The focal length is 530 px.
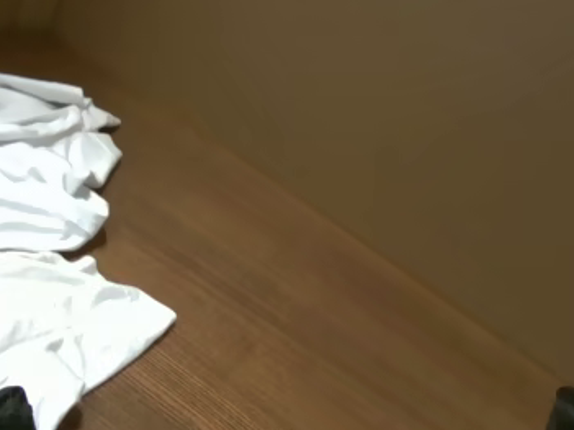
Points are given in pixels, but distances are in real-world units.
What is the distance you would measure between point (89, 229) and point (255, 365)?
0.514 feet

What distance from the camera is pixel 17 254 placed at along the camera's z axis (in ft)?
1.12

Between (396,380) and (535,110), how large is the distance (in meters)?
0.30

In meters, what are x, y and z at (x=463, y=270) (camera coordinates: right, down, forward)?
(0.204, 0.064, 0.607)

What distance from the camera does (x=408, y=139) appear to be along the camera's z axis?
1.936ft

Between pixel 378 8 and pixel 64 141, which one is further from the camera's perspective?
pixel 378 8

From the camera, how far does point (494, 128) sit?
1.806 feet

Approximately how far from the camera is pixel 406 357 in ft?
1.57

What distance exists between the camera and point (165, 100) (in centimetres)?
69.6

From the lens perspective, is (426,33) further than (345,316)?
Yes

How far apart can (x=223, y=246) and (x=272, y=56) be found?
0.860 ft

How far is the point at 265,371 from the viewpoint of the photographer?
0.37 meters

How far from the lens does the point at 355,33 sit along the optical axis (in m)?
0.58

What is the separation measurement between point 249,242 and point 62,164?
0.581ft

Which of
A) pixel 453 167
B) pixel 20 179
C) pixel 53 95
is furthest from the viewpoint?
pixel 453 167

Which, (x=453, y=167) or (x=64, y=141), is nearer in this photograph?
(x=64, y=141)

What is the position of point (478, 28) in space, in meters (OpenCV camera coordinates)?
(0.192, -0.187, 0.531)

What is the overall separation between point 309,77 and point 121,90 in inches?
9.17

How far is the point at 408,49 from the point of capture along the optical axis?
56.4 centimetres

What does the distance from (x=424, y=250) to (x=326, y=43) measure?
0.26 m

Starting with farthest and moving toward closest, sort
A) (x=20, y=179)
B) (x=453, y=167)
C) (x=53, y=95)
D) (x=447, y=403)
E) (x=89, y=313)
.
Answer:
(x=453, y=167)
(x=53, y=95)
(x=447, y=403)
(x=20, y=179)
(x=89, y=313)

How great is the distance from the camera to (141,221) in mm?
448

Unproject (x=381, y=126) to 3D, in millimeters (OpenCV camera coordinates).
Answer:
(107, -99, 598)
